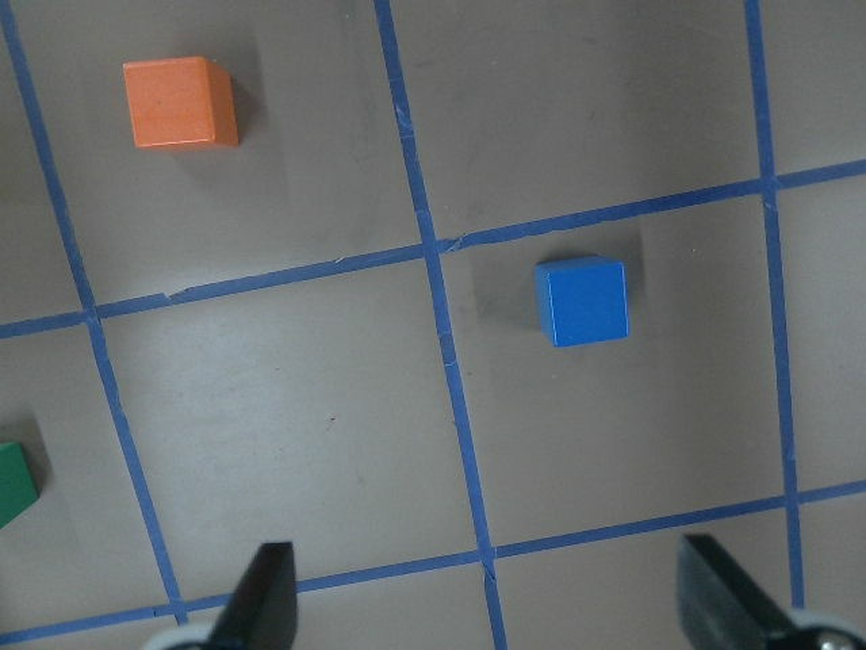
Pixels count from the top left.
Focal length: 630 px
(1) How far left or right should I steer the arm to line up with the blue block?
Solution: Maybe 78 millimetres to the right.
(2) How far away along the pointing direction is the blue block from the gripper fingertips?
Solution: Roughly 236 millimetres ahead of the tips.
